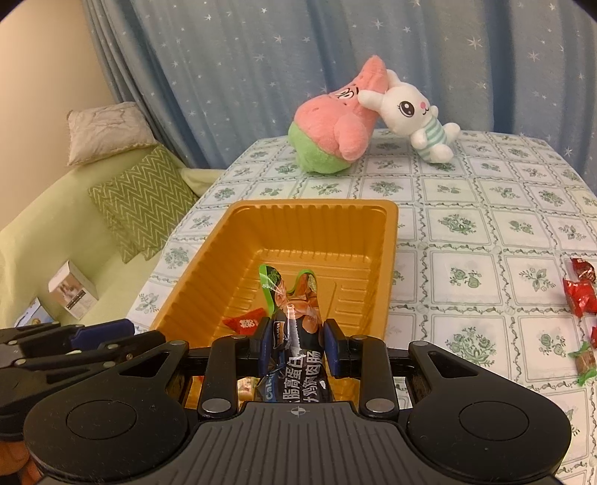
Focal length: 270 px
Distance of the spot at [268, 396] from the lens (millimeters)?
Around 109 mm
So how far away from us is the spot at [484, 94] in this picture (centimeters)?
Around 44.5 cm
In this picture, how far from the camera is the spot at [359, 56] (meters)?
Around 0.588 m
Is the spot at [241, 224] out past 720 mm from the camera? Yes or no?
No
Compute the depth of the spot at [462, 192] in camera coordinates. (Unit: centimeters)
Around 36.6 cm
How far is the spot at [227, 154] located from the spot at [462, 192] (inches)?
Around 41.6 in
